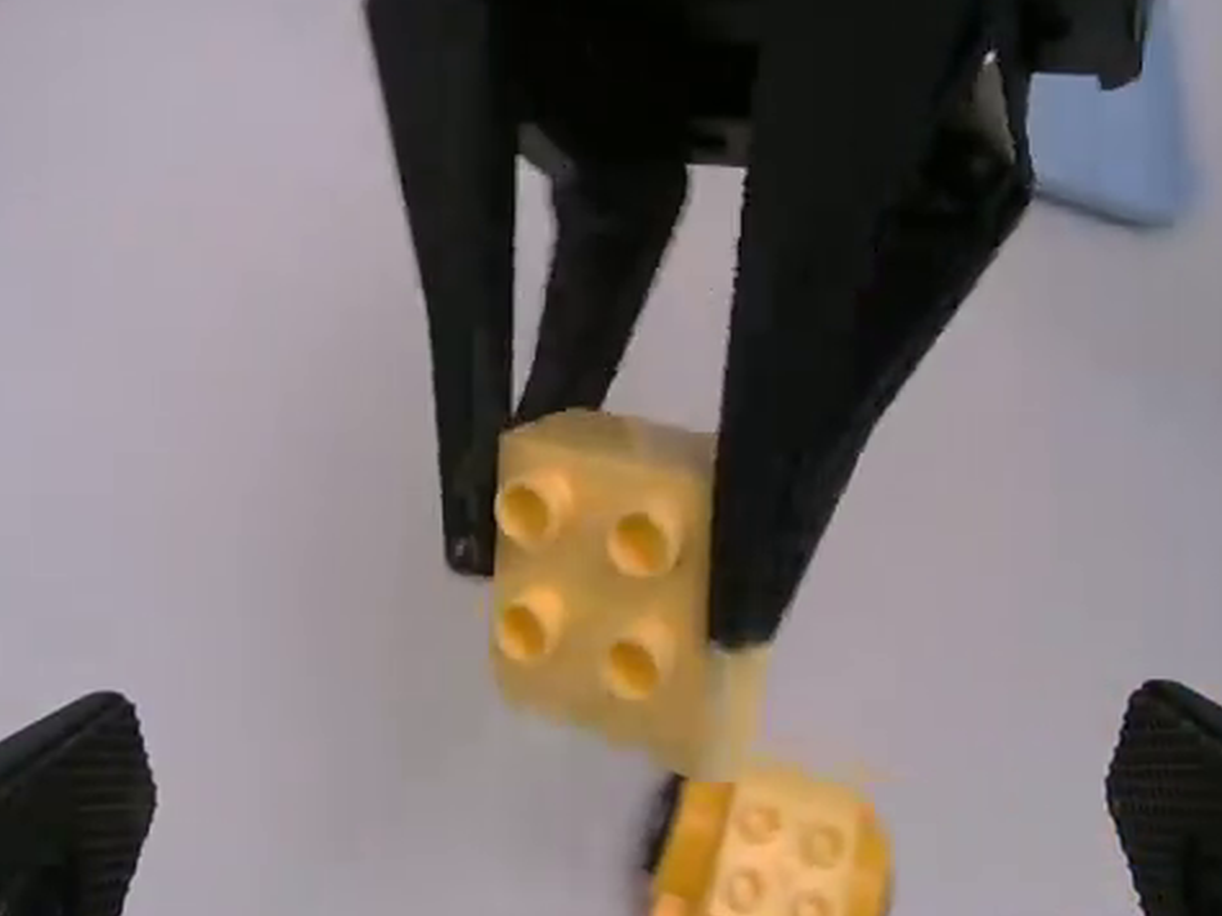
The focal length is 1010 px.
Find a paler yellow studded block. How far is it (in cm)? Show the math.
Pixel: (603, 652)
Edge pixels: (627, 418), (627, 742)
Apparent span = 742 - 418 = 324 px
Actual span ≈ 4.0 cm
Distance from the camera = focal length * actual span / apparent span = 1010 * 4.0 / 324 = 12.5 cm
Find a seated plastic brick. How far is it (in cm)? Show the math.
Pixel: (775, 870)
Edge pixels: (654, 878), (891, 878)
Apparent span = 891 - 654 = 237 px
Actual span ≈ 6.0 cm
Distance from the camera = focal length * actual span / apparent span = 1010 * 6.0 / 237 = 25.6 cm
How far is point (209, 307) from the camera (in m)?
0.360
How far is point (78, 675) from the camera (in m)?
0.277
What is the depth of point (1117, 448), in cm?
39.3
